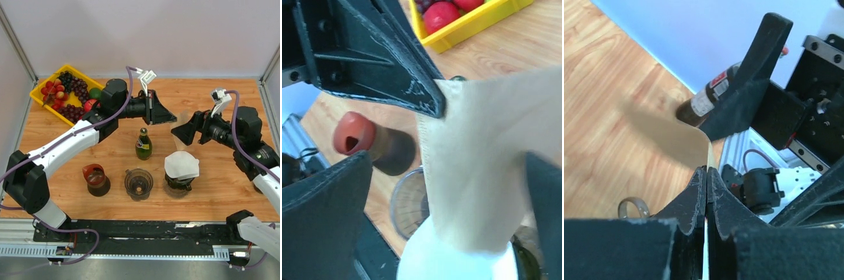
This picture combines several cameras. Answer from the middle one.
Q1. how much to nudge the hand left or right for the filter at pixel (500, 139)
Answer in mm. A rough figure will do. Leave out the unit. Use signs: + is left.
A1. -32

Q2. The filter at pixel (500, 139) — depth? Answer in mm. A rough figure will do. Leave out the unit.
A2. 137

